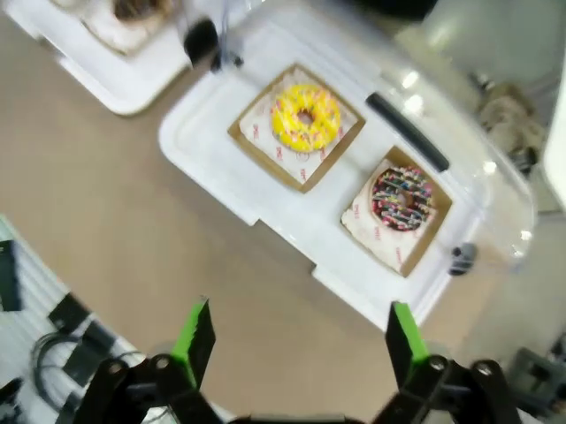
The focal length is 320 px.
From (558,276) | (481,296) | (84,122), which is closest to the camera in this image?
(84,122)

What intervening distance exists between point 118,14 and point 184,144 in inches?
10.23

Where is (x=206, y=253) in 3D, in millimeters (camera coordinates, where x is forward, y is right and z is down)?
(416, -103, 47)

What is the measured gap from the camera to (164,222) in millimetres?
409

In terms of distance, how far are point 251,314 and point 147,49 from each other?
1.375 ft

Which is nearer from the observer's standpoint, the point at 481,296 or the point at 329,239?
the point at 329,239

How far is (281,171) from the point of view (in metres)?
0.416

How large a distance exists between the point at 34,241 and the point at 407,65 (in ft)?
2.112

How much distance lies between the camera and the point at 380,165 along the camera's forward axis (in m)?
0.428

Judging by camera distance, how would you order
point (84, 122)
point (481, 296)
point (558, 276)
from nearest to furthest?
point (84, 122) → point (481, 296) → point (558, 276)

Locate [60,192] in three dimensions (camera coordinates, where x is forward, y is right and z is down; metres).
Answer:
(0.387, -0.325, -0.039)

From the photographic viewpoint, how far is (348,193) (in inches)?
16.91

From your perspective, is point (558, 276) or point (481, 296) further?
point (558, 276)

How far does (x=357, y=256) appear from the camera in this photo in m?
0.431

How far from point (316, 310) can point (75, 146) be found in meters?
0.424

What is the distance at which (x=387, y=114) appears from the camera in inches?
9.85

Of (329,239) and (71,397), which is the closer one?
(329,239)

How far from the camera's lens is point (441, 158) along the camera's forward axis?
0.253 m

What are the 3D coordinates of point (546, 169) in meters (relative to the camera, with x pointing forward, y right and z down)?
(0.274, 0.301, -0.057)

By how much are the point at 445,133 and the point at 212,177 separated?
36.1 centimetres

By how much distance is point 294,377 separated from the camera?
42.7 cm

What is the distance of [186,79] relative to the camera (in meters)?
0.416

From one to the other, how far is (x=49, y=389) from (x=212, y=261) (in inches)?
19.64
